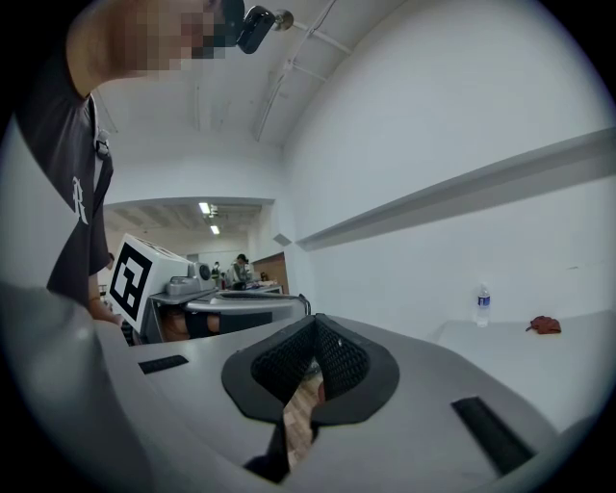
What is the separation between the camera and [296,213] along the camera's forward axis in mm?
1562

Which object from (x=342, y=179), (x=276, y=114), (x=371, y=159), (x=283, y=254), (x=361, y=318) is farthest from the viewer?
(x=283, y=254)

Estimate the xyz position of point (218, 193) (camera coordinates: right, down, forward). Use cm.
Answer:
(-97.0, -53.8, 133.0)

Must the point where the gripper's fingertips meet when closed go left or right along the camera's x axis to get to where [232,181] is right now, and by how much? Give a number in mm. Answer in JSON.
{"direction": "left", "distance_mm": 860}

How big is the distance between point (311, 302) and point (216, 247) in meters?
4.556

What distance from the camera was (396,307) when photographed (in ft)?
2.621

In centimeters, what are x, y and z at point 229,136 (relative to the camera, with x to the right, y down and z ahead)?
(-103.8, -138.4, 146.8)

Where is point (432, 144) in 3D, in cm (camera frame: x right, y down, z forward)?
(51.0, -41.7, 43.1)

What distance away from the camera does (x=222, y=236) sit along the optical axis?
485.7cm

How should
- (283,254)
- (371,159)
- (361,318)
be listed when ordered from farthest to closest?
(283,254) → (361,318) → (371,159)

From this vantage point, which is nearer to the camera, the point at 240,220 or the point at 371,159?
the point at 371,159

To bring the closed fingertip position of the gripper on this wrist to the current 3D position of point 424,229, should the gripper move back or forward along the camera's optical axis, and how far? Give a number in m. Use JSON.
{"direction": "forward", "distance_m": 0.518}

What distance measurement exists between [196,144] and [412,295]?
247.6 centimetres

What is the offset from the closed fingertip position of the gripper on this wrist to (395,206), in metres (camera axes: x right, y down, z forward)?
(0.475, -0.264, 0.625)

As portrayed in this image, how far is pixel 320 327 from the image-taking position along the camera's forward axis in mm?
93

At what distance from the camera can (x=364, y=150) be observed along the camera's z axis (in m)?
0.747

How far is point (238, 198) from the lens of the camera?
148.4cm

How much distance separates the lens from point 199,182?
124.5 centimetres

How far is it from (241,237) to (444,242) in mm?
5650

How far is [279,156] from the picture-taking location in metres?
1.802

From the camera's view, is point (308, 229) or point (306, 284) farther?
point (306, 284)

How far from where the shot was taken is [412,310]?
70.5cm

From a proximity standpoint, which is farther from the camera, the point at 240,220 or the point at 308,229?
the point at 240,220

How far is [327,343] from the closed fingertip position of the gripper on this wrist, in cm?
3.1

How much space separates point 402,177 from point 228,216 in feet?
14.694

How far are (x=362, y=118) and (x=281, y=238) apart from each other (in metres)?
1.399

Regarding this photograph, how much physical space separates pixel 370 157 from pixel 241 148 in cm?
161.4
